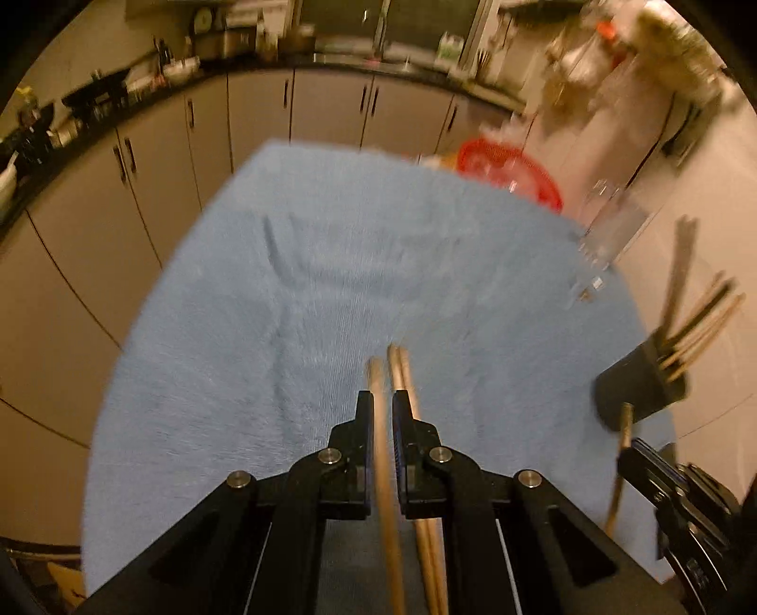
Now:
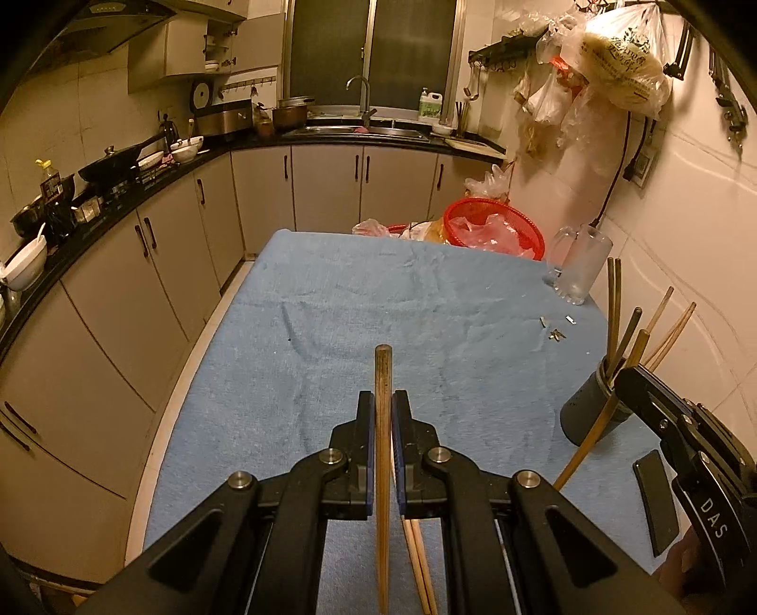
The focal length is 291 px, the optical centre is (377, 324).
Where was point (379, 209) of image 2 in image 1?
[383, 142]
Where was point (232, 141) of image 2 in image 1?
[231, 64]
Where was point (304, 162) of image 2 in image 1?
[307, 89]
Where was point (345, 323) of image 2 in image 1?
[344, 244]
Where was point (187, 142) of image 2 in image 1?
[181, 63]
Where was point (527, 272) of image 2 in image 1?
[551, 223]
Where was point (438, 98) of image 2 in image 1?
[459, 43]
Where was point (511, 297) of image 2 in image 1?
[538, 244]
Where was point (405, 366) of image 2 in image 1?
[420, 305]
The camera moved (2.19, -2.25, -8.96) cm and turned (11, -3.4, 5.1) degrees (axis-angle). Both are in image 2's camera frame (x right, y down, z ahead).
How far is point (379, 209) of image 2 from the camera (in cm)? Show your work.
In image 1: (383, 142)
Lens distortion: too large to triangulate
Depth by eye ≈ 146.4 cm
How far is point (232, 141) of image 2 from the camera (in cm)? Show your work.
In image 1: (231, 64)
Lens distortion: too large to triangulate
Depth by eye ≈ 116.9 cm
